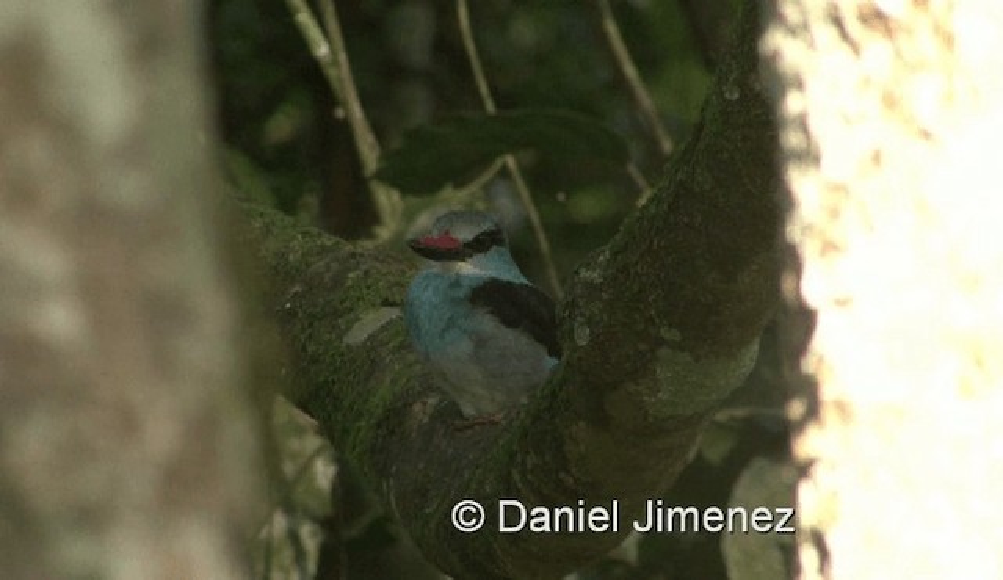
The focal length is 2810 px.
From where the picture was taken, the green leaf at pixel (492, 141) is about 1.84 m away.
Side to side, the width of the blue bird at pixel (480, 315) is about 0.09 m.
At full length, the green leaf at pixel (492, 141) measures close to 0.16 m.
